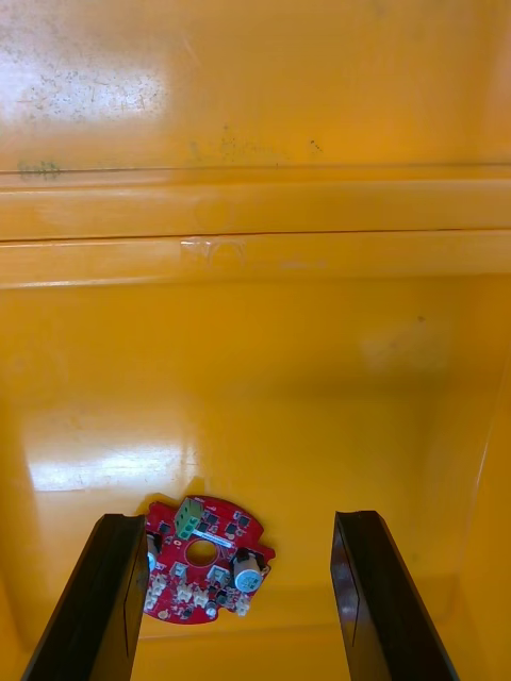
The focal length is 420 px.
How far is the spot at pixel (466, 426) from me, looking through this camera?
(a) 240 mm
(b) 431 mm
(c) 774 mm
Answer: a
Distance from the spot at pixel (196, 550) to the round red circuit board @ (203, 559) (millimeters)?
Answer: 8 mm.
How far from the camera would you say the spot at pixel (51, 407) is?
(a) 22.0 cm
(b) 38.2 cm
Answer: a
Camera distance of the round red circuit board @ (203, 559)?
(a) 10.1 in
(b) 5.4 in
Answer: a
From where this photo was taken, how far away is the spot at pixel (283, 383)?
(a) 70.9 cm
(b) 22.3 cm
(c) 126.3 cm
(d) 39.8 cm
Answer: b
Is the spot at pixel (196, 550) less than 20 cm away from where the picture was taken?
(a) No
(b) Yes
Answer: a
